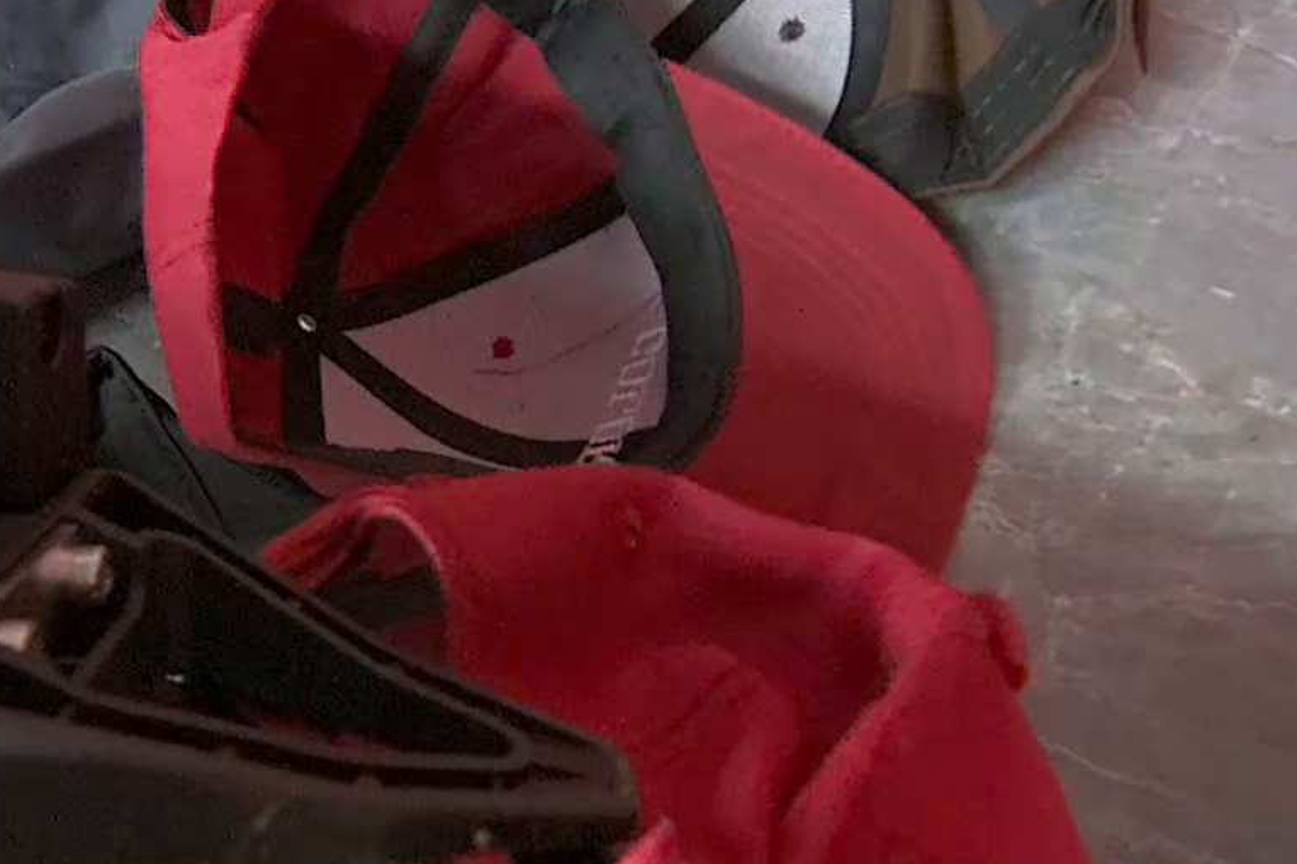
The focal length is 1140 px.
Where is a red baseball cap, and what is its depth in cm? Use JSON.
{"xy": [498, 250], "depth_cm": 40.9}
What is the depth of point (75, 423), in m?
0.15
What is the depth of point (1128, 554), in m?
0.31
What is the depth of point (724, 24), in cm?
44.1
